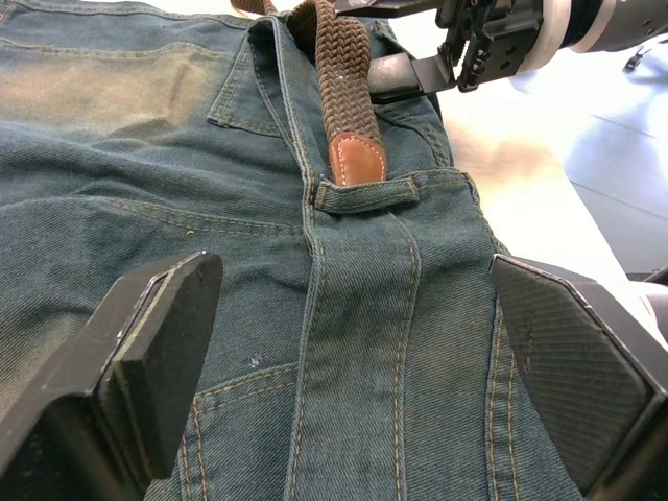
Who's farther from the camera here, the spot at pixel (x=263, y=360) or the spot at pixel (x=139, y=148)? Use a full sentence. Seen from the camera, of the spot at pixel (x=263, y=360) and the spot at pixel (x=139, y=148) the further one is the spot at pixel (x=139, y=148).
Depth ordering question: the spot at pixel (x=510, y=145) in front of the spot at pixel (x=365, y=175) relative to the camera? no
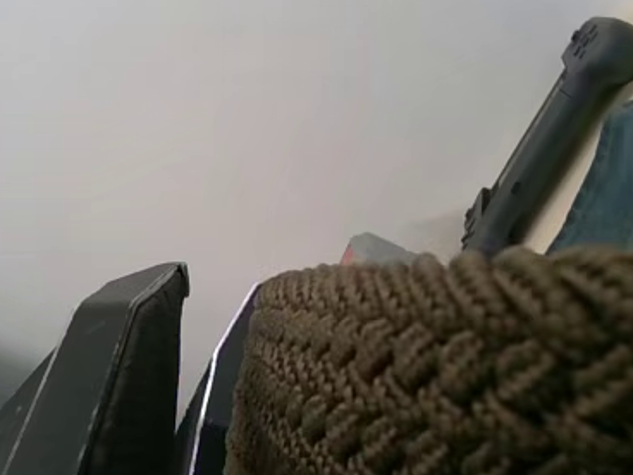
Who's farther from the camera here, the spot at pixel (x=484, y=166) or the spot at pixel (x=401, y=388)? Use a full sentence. Seen from the camera, of the spot at pixel (x=484, y=166) and the spot at pixel (x=401, y=388) the further one is the spot at pixel (x=484, y=166).
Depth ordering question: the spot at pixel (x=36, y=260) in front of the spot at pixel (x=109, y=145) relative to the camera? no
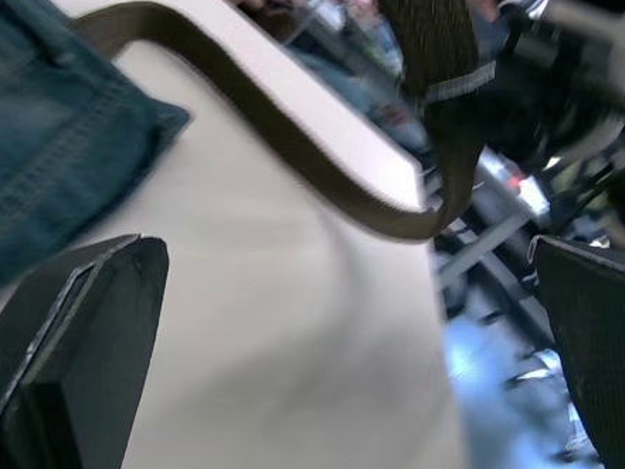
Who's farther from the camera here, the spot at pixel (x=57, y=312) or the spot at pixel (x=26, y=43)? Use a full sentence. Seen from the camera, of the spot at pixel (x=57, y=312) and the spot at pixel (x=26, y=43) the further one is the spot at pixel (x=26, y=43).
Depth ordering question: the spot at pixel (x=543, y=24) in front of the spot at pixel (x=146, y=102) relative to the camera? yes
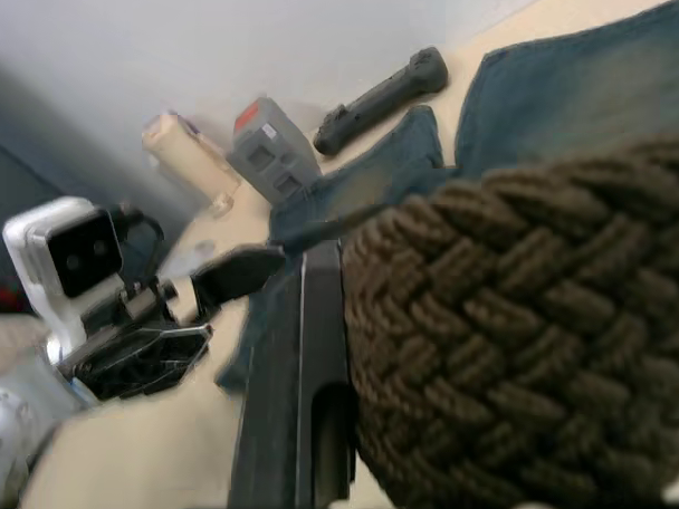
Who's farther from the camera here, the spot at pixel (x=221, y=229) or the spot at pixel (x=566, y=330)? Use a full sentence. Seen from the camera, of the spot at pixel (x=221, y=229) and the spot at pixel (x=566, y=330) the further one is the spot at pixel (x=221, y=229).
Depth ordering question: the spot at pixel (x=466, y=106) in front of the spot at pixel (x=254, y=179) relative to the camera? yes
